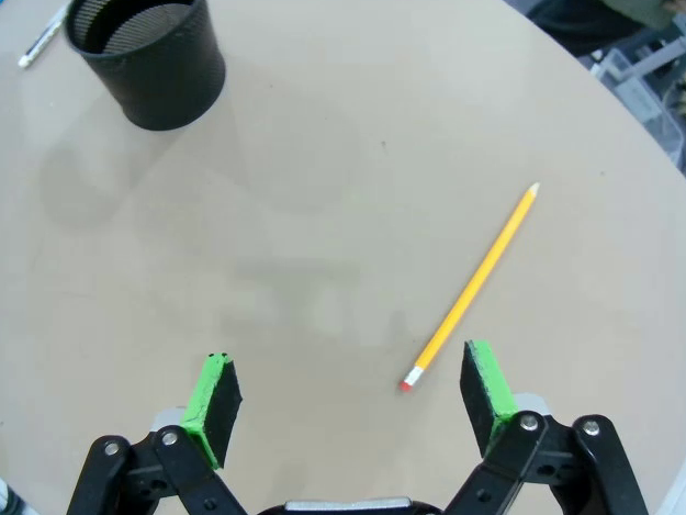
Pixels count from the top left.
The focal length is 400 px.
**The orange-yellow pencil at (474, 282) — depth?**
roughly 0.261 m

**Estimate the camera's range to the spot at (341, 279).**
roughly 0.251 m

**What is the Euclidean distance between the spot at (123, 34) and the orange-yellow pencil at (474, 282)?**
roughly 0.282 m

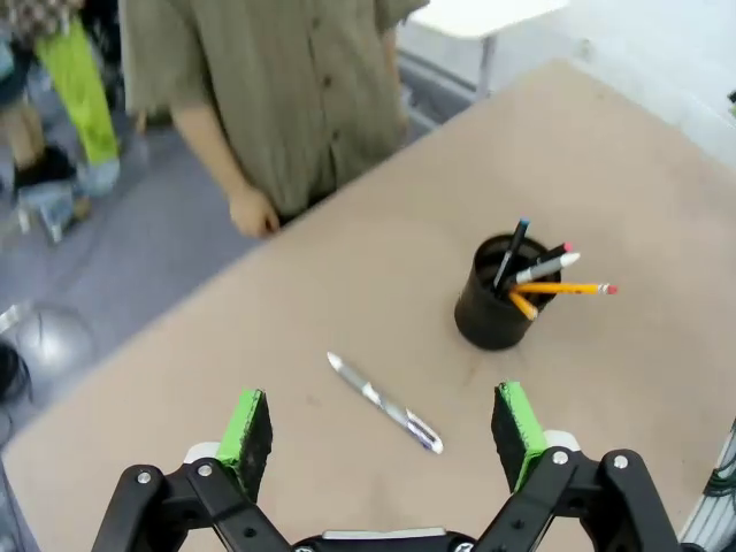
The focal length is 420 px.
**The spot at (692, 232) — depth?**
roughly 0.492 m

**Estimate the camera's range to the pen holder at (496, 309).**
roughly 0.353 m

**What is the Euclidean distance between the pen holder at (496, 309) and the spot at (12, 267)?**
roughly 2.217 m

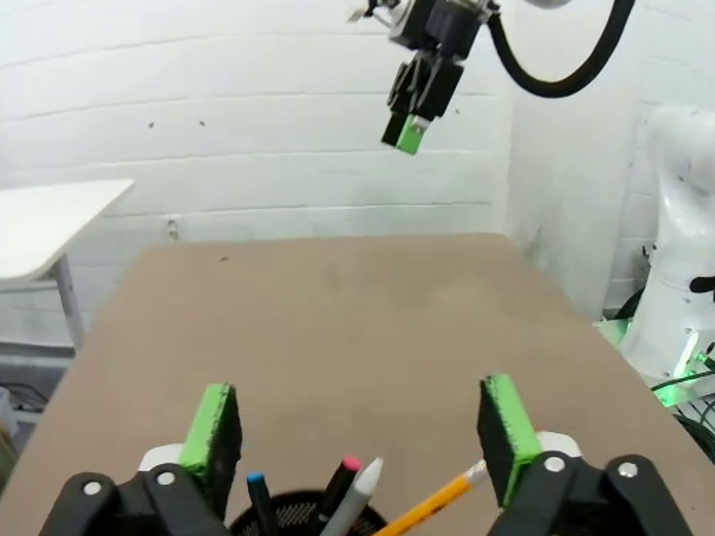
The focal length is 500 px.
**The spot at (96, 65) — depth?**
roughly 1.455 m

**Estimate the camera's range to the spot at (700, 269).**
roughly 0.588 m

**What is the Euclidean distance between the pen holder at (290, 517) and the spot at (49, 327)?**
roughly 1.931 m

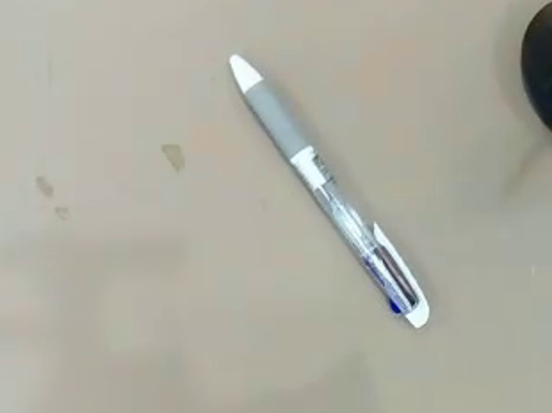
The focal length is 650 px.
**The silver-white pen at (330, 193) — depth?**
roughly 0.277 m

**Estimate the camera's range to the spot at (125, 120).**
roughly 0.279 m

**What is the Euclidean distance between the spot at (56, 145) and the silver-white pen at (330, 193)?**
roughly 0.123 m

